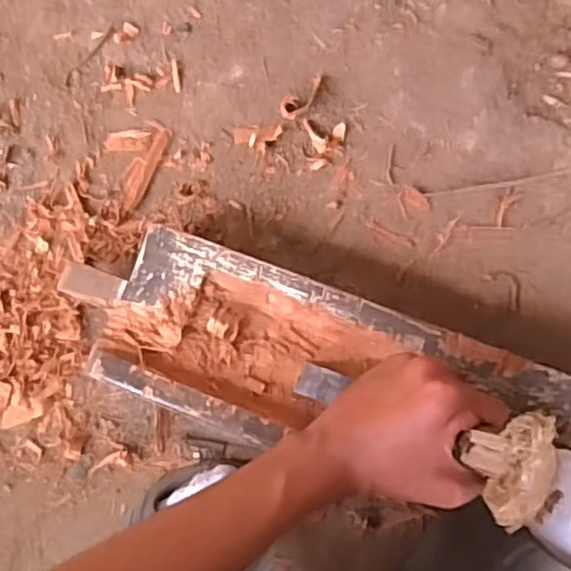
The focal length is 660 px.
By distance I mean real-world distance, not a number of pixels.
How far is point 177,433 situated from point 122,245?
0.567 feet

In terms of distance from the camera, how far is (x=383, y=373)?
447 millimetres

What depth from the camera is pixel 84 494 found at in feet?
1.848

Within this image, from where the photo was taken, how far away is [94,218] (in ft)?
1.893

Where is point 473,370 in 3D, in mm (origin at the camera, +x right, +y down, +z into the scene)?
(138, 64, 511)

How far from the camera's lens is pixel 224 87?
1.917 feet

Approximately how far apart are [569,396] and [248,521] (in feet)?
0.875

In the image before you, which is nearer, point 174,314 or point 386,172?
point 174,314

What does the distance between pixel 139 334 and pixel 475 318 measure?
0.280 m

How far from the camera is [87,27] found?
1.903 feet

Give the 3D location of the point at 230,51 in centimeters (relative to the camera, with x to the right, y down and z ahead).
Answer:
(-4.9, -20.6, 58.6)

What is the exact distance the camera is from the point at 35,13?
0.580 meters

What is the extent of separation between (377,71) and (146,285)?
0.886 feet

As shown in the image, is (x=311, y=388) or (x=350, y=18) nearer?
(x=311, y=388)

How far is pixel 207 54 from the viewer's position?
58.5cm

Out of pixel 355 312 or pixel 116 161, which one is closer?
pixel 355 312

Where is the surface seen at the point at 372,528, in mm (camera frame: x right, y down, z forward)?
(71, 201, 556)

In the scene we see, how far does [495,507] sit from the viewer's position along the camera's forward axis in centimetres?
37.7

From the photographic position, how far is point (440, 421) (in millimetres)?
407

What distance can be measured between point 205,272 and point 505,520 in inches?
10.54

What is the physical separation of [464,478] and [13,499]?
0.388 meters
